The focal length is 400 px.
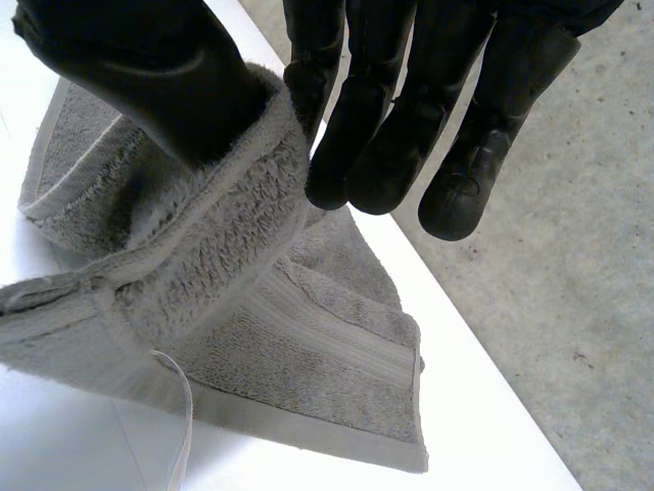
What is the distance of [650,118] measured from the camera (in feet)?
1.658

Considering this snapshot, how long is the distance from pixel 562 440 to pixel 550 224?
1.022ft

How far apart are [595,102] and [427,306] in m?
0.356

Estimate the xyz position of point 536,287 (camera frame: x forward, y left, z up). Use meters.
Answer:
(0.584, -0.311, -0.067)

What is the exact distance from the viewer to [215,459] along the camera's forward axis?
10.63 inches

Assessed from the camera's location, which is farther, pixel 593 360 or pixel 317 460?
pixel 593 360

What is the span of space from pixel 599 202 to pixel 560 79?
0.179 m

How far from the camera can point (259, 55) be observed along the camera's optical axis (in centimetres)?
73.9

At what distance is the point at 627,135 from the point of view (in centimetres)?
51.8

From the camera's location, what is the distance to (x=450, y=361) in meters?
0.534

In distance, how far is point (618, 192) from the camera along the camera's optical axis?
0.526m

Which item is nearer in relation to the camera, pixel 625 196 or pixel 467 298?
pixel 625 196

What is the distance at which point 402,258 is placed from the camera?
2.048ft

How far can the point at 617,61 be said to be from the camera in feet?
1.709

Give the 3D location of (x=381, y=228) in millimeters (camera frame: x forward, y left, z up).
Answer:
(640, -92, 21)

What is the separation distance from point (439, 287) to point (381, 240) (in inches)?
5.17

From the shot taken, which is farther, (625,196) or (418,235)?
(418,235)
